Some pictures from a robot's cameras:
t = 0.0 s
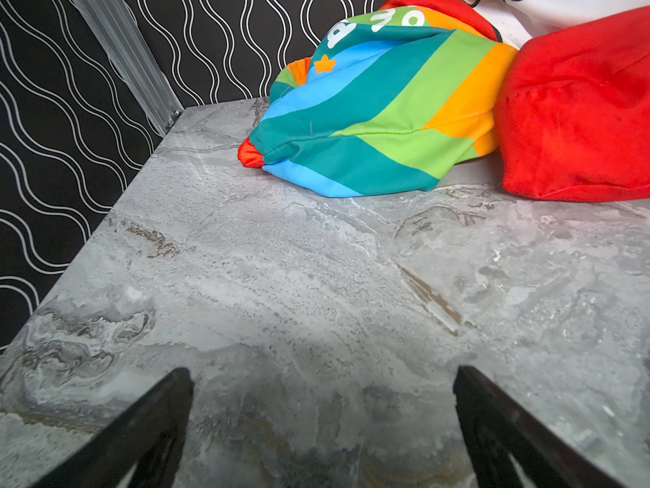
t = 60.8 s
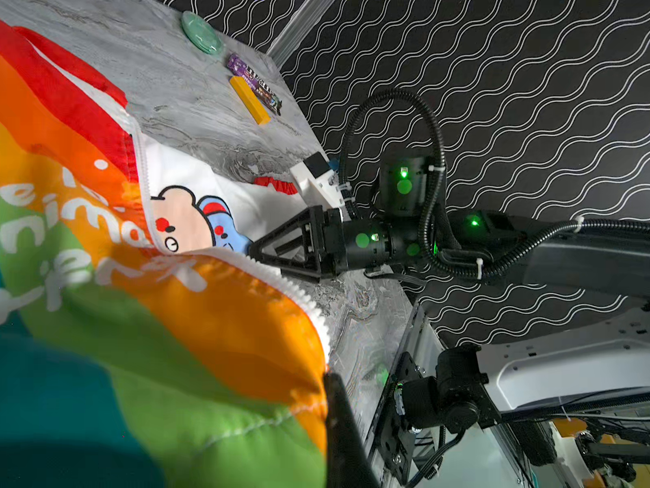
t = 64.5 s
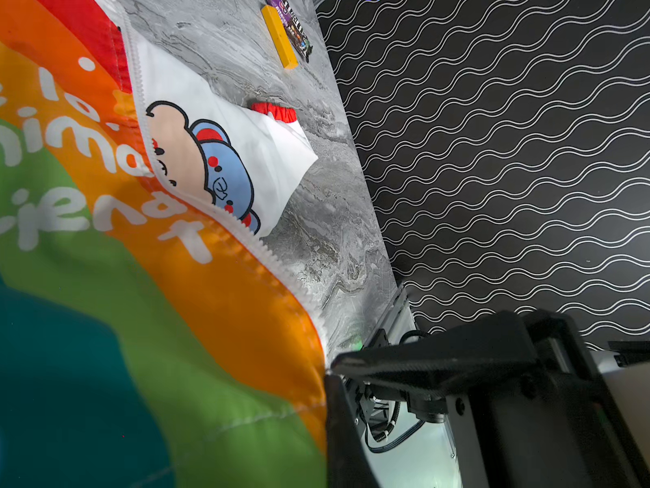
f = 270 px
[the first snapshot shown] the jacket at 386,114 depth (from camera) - 220 millimeters
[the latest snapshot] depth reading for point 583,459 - 89 millimeters
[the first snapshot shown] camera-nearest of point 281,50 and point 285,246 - point 285,246
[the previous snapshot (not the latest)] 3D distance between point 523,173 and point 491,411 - 422 millimeters
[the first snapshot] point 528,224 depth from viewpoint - 186 millimeters
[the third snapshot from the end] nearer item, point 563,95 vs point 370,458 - point 370,458
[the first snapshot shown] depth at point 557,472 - 64 millimeters
